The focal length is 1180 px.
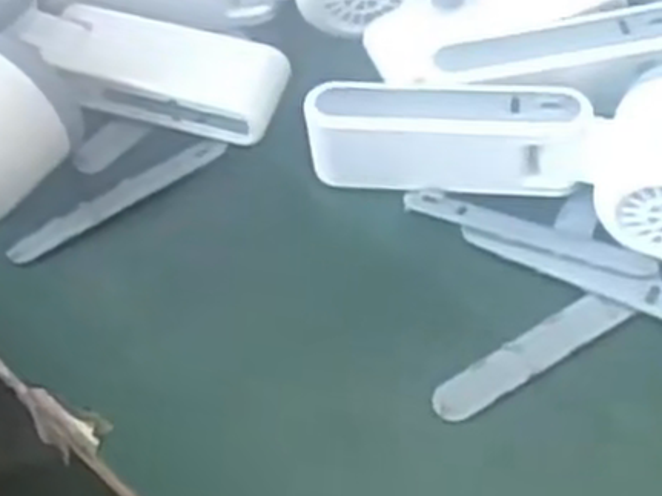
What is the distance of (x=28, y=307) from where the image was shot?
1.437 feet

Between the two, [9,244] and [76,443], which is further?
[9,244]

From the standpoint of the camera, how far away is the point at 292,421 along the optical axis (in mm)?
410

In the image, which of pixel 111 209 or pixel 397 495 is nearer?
pixel 397 495

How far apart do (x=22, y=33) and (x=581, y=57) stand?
0.730ft

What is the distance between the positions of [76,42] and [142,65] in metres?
0.030

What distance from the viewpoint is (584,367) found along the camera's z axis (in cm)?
41.6

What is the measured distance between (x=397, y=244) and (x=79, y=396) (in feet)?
0.423

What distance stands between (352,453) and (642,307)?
0.114 metres

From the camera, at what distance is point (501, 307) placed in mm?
429

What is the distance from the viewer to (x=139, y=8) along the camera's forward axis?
492 mm

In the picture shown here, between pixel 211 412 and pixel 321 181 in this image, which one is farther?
pixel 321 181

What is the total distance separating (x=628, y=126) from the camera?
430 mm

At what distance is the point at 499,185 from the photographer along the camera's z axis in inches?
17.59

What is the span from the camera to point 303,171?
466 mm

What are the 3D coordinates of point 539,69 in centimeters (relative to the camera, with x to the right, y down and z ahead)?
(7.9, -6.7, 44.7)

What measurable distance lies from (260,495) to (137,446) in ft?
0.152

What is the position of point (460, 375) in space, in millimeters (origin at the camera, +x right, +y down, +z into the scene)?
(44, 44, 415)

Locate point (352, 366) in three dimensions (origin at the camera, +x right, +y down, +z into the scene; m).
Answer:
(0.007, 0.041, 0.420)

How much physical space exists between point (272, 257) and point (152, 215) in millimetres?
53

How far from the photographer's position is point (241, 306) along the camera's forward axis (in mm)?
437
